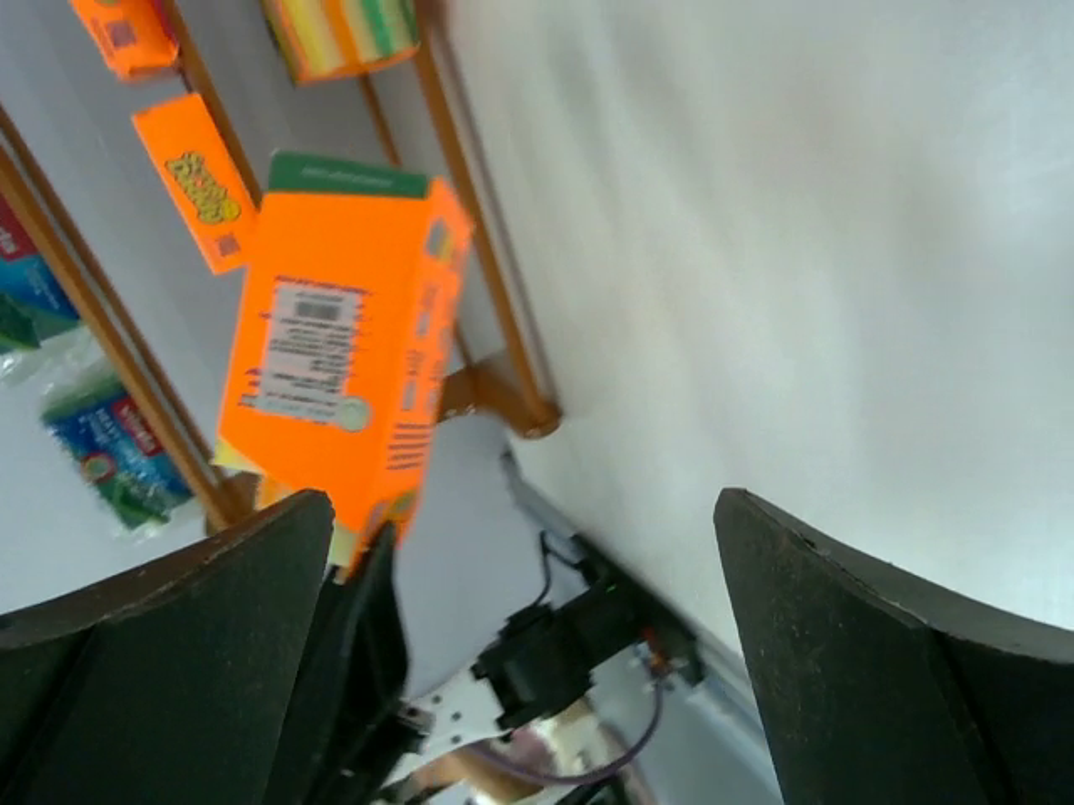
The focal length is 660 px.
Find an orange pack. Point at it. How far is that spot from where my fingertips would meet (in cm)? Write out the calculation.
Where the fingertips would meet: at (520, 497), depth ≈ 14.9 cm
Orange pack: at (177, 129), depth ≈ 40.1 cm
Ahead = object depth - fingertip depth = 40.1 - 14.9 = 25.2 cm
Right of the fingertips ≈ -21.8 cm
Down from the fingertips ≈ -19.2 cm
Total distance = √(ahead² + right² + down²) = √(25.2² + (-21.8)² + (-19.2)²) = 38.5 cm
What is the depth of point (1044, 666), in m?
0.053
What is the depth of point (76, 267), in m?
0.464
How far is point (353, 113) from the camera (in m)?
0.658
